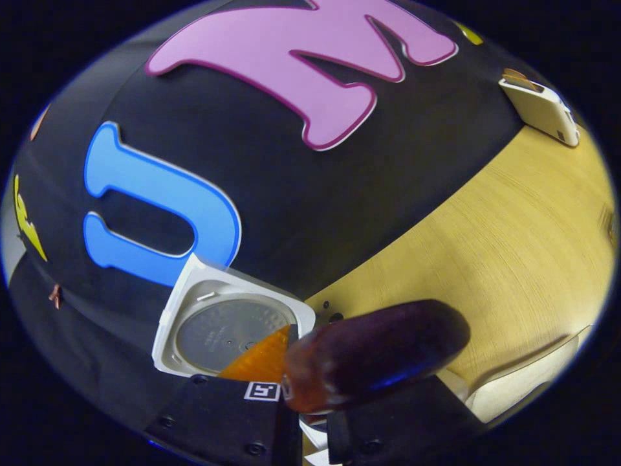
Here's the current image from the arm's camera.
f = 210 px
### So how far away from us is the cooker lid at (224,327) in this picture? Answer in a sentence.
The cooker lid at (224,327) lies at roughly 23.2 centimeters from the camera.

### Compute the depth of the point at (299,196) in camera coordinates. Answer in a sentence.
The range from the camera to the point at (299,196) is 28.9 centimeters.

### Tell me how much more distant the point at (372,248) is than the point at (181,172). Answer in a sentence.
From the viewpoint, the point at (372,248) is farther than the point at (181,172) by approximately 25.8 centimeters.

